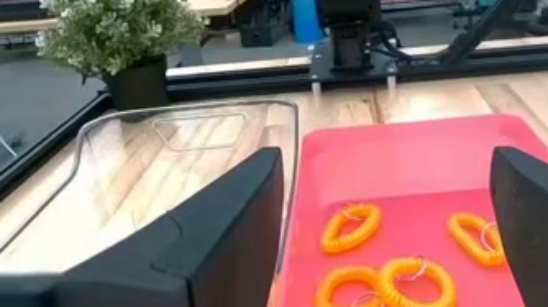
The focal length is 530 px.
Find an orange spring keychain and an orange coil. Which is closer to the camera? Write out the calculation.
Orange spring keychain: at (340, 242), depth ≈ 40.9 cm
Orange coil: at (401, 266), depth ≈ 37.1 cm
Depths: 37.1 < 40.9
Answer: orange coil
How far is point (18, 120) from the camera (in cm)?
313.5
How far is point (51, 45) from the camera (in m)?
0.646
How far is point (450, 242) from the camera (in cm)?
41.2
